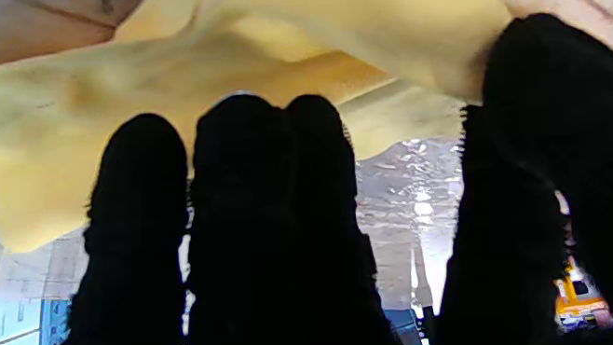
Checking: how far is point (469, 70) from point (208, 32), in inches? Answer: 2.2
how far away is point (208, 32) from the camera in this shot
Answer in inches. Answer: 4.3
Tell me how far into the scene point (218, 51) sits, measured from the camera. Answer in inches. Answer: 4.6
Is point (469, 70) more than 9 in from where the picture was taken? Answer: No
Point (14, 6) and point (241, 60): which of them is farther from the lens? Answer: point (241, 60)
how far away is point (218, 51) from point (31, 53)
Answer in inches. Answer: 1.6
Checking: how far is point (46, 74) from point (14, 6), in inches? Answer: 0.9
